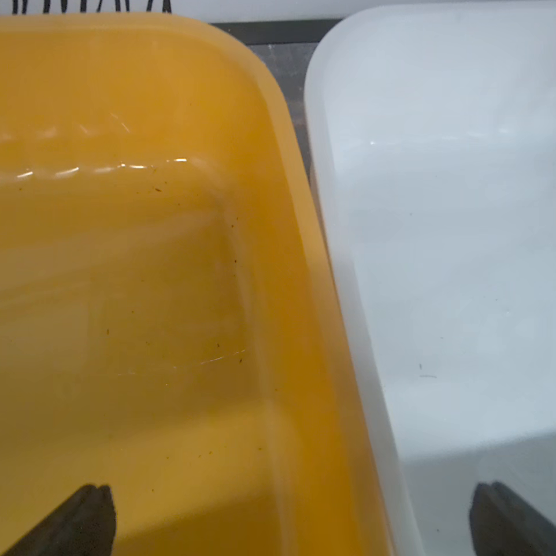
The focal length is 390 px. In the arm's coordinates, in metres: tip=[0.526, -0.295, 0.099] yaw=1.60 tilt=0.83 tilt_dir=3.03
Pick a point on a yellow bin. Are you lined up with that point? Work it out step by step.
Yellow bin: pixel (37, 297)
Spot straight below the gripper: (262, 470)
Offset right in the image ≈ -0.108 m
Offset up in the image ≈ 0.071 m
Image right, in the arm's axes = (cos(yaw), sin(yaw)) = (cos(1.60), sin(1.60)) = (-0.029, 1.000)
Image up, in the arm's axes = (-sin(yaw), cos(yaw)) = (-1.000, -0.029)
Move = offset right · image right + offset up · image up = -0.108 · (-0.029, 1.000) + 0.071 · (-1.000, -0.029) = (-0.068, -0.110) m
Goal = tip + move = (0.526, -0.295) + (-0.068, -0.110) = (0.458, -0.405) m
Distance to move = √((-0.068)² + (-0.110)²) = 0.129 m
Lined up (within 0.02 m)? 0.129 ≥ 0.02, so no
